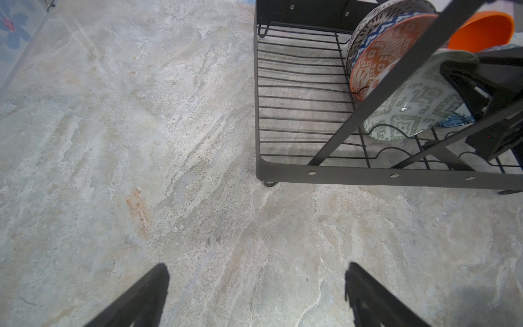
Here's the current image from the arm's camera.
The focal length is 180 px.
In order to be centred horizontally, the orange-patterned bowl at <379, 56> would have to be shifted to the left.
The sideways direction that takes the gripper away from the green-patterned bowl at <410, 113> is left.
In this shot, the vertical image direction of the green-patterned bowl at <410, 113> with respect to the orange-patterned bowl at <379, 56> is down.
